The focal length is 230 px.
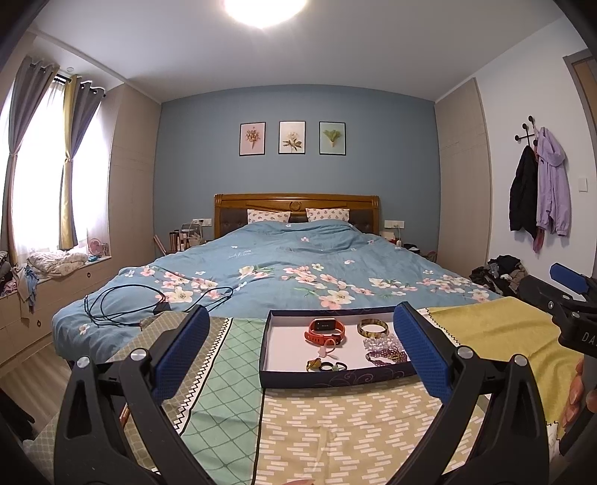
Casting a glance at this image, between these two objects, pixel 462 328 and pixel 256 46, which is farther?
pixel 256 46

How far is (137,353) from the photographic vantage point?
2.37 inches

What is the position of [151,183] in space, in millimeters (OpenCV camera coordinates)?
(-1917, -731, 2426)

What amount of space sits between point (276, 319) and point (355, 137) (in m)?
2.455

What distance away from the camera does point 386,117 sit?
233.6 centimetres

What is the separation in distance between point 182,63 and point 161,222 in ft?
6.352

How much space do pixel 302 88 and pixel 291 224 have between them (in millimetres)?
1663

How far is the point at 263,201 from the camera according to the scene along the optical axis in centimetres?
240.8

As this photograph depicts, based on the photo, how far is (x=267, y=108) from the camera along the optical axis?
235.1 centimetres

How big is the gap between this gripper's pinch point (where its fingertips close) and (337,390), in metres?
0.210

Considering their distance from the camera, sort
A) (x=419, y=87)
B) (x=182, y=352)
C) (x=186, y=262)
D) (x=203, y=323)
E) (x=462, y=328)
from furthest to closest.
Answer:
(x=419, y=87)
(x=186, y=262)
(x=462, y=328)
(x=203, y=323)
(x=182, y=352)

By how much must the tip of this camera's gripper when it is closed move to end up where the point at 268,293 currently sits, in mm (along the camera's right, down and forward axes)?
(-104, 131, 577)

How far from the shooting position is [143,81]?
5.375 feet

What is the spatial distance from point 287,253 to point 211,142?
194.7 cm

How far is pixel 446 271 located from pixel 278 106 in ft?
7.845

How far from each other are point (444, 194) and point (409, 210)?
0.524 meters

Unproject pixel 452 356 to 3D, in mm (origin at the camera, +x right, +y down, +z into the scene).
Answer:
(55, 42, 62)

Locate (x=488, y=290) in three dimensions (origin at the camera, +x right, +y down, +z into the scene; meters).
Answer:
(0.820, 0.217, 0.738)

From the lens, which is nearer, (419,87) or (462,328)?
(462,328)

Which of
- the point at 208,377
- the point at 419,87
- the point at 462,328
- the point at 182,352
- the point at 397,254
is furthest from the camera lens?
the point at 419,87

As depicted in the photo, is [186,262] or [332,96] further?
[332,96]

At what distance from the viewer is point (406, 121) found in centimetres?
233.3

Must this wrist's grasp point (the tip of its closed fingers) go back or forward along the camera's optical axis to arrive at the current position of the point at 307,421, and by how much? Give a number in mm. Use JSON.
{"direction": "forward", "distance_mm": 69}

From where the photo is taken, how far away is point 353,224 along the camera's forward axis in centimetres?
236.7

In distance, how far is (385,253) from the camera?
4.882 ft

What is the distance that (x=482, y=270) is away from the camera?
4.661 feet

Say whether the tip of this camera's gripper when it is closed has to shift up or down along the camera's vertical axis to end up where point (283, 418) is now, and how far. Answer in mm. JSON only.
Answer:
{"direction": "down", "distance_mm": 168}
